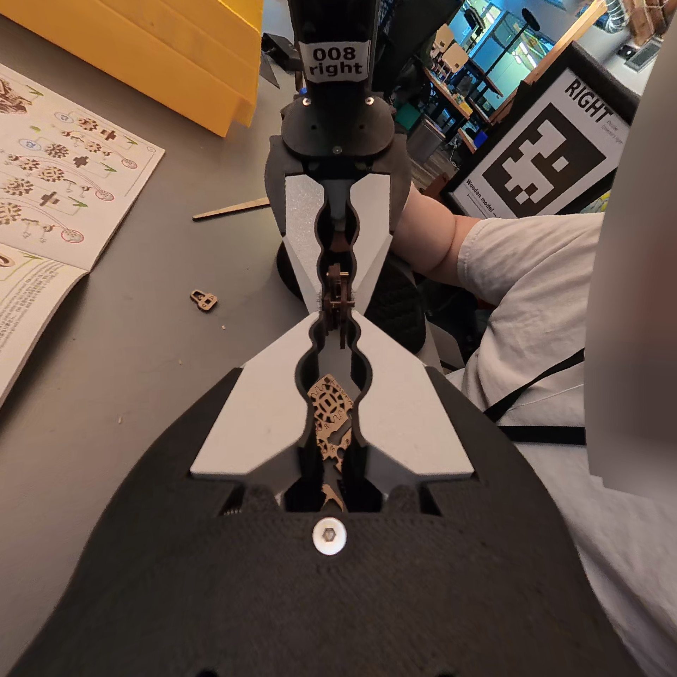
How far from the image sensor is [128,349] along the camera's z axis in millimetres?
160

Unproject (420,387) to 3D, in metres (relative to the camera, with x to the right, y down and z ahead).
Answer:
(0.025, 0.015, 0.087)

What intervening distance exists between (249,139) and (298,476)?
400 mm

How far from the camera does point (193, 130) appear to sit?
0.29 meters

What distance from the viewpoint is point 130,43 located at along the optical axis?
0.24 metres

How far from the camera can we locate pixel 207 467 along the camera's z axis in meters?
0.07

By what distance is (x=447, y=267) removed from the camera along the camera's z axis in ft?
1.45

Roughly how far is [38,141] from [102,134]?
46 millimetres

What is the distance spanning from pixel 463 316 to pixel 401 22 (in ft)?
5.72

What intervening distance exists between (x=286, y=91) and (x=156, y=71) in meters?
0.33

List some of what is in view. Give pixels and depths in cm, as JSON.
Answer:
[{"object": "yellow bin", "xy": [153, 55], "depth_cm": 24.8}, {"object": "open instruction booklet", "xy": [55, 183], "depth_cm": 18.1}, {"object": "grey tabletop", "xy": [146, 348], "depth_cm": 16.5}, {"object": "thin wooden stick", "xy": [231, 210], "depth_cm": 26.0}]

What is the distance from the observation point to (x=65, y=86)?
0.23 m

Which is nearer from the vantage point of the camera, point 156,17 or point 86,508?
point 86,508

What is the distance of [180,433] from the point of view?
2.89 inches

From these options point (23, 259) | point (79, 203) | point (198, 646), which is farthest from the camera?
point (79, 203)

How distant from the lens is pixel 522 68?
435.1 centimetres

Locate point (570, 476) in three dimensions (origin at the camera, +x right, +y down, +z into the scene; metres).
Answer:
(0.205, 0.122, 0.251)

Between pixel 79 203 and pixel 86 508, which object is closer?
pixel 86 508
